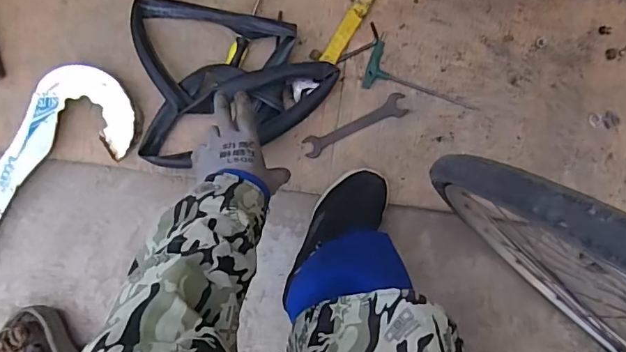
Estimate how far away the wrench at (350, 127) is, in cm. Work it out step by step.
Edge pixels: (303, 144), (403, 94)
True size across the line of sight ≈ 18.1 cm
Apparent size = √((403 − 303)² + (144 − 94)²) = 112 px
Focal length ≈ 470 px
Distance = focal length × true size / apparent size = 470 × 18.1 / 112 = 76.0 cm
